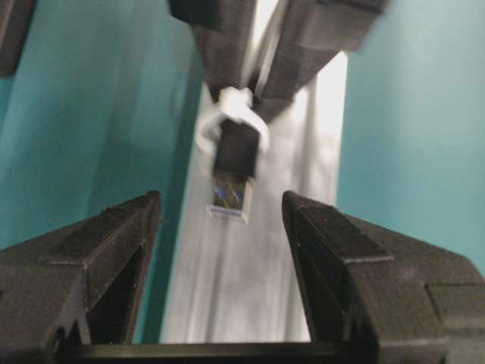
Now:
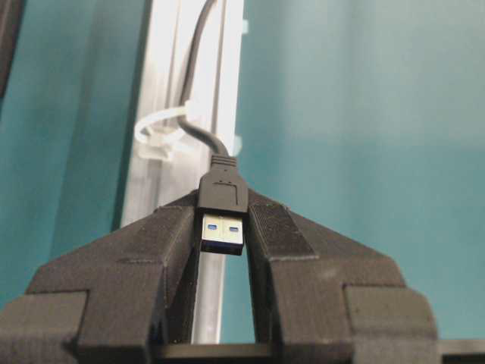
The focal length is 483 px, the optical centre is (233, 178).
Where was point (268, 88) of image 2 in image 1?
[381, 85]
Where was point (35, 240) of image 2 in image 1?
hidden
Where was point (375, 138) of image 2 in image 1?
out of view
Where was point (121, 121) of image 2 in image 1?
[174, 121]
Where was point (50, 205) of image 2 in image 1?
hidden
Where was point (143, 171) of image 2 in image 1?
[204, 197]
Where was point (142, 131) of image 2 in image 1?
[206, 139]
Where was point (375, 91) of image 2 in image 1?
out of view
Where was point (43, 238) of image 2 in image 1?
hidden
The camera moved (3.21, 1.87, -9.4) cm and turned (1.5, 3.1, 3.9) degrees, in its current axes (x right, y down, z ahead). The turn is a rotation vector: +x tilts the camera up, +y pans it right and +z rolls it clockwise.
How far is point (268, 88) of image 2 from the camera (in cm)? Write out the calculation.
In image 1: (381, 85)
Lens distortion: small
With the camera's turn undone = (381, 85) rotated by (-1.5, -3.1, -3.9) degrees = (346, 91)
Shift in x = 346 − 268 = 78 px
Pixels from centre = 346 − 233 = 113 px
Depth = (focal length × move right − pixels from centre × move ahead) / shift = (483 × 3.21 − 113 × (-9.4)) / 78 = (1550.43 − (-1062.2)) / 78 = 2612.63 / 78 = 33.5 cm
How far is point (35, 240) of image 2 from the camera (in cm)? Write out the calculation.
In image 1: hidden, so can't triangulate
Estimated depth ≈ 28.7 cm
